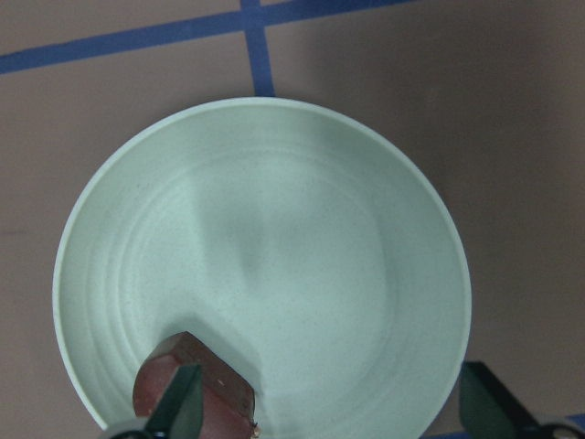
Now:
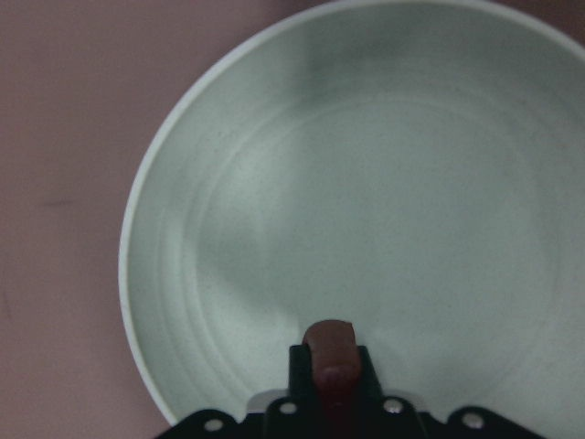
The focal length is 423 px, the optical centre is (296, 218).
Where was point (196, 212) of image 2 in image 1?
[120, 244]
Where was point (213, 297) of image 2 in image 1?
[131, 311]
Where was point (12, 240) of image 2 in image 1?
out of view
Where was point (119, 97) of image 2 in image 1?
[66, 154]
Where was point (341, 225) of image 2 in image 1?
[232, 258]
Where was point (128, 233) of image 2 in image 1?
[62, 258]
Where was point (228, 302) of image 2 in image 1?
[142, 315]
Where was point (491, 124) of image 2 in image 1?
[342, 187]
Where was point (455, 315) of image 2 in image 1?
[320, 332]
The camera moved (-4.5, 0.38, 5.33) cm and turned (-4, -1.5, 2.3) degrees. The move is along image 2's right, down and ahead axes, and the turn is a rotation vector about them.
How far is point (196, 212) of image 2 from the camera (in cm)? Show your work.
In image 1: (120, 244)
Lens distortion: small
With the camera's turn undone = (120, 244) rotated by (4, 1.5, -2.3) degrees = (134, 221)
Parallax in x = 134 - 196 = -62 px
Pixels from centre = 134 - 296 = -162 px
Depth = (focal length × move right - pixels from centre × move ahead) / parallax = (423 × (-4.5) - (-162) × 5.33) / (-62) = (-1903.5 - (-863.46)) / (-62) = -1040.04 / (-62) = 16.8 cm
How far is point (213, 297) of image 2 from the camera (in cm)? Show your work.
In image 1: (131, 311)
Lens distortion: small
With the camera's turn undone = (131, 311) rotated by (4, 1.5, -2.3) degrees = (149, 286)
Parallax in x = 149 - 213 = -64 px
Pixels from centre = 149 - 296 = -147 px
Depth = (focal length × move right - pixels from centre × move ahead) / parallax = (423 × (-4.5) - (-147) × 5.33) / (-64) = (-1903.5 - (-783.51)) / (-64) = -1119.99 / (-64) = 17.5 cm
